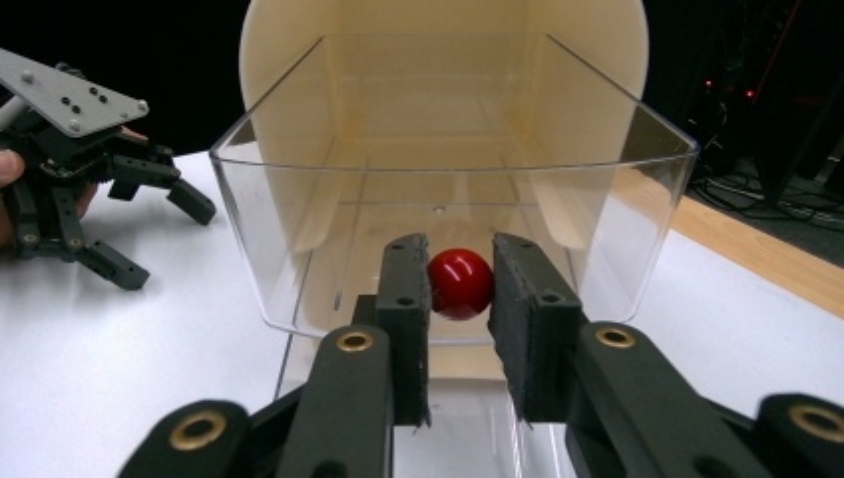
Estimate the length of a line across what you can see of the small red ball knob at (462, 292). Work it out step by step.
Real span ~ 1.8 cm
Opposite edges: (456, 248), (467, 318)
Span in pixels = sqrt((467 - 456)**2 + (318 - 248)**2) = 71 px
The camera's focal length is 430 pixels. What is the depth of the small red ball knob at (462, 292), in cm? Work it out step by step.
Depth = focal length * real span / span in pixels = 430 * 1.8 / 71 = 10.9 cm
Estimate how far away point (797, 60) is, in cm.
163.7
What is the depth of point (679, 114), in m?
1.687
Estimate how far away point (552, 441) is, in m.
0.226
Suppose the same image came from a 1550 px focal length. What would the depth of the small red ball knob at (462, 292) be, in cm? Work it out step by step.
Depth = focal length * real span / span in pixels = 1550 * 1.8 / 71 = 39.3 cm
